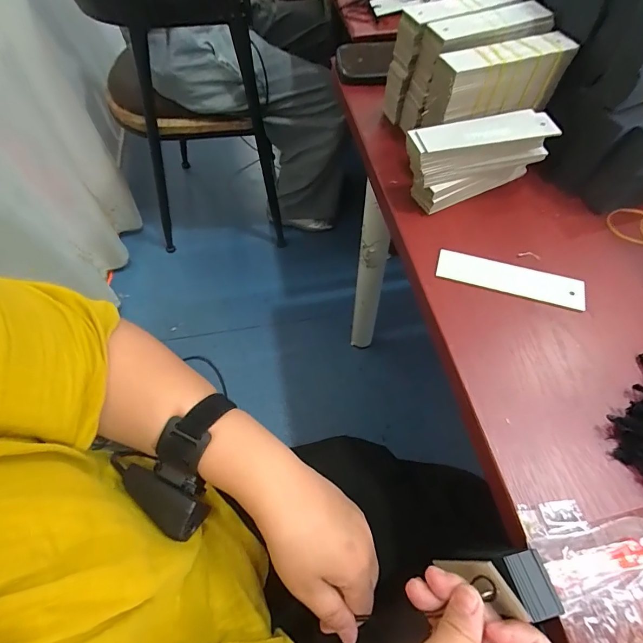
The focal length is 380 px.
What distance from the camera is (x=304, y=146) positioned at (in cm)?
109.7

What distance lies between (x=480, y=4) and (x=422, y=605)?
515mm

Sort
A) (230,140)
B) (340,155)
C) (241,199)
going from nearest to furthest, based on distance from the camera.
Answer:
(340,155) < (230,140) < (241,199)

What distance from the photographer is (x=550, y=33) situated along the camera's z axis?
0.361 metres

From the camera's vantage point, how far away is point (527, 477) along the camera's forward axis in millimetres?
258

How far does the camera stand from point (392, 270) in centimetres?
132.0

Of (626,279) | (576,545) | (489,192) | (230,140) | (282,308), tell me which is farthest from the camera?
(230,140)

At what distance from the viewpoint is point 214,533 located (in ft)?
1.218

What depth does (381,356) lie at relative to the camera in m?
1.150

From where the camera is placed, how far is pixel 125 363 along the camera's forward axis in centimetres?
30.0

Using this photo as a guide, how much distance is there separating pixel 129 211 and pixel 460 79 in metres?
1.337

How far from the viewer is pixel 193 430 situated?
11.27 inches

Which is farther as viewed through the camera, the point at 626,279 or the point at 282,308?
the point at 282,308

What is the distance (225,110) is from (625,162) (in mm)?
879

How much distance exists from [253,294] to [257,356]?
21.5 centimetres

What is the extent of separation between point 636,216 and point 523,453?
288mm

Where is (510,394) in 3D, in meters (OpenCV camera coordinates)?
(0.144, 0.056, 0.290)

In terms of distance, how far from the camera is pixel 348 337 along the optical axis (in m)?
1.199

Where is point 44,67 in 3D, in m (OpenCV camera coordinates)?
(-0.728, -0.667, 0.998)

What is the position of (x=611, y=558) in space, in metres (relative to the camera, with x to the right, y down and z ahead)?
(0.176, 0.144, 0.231)

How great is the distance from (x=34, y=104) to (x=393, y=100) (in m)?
1.077

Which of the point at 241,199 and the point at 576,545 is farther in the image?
the point at 241,199
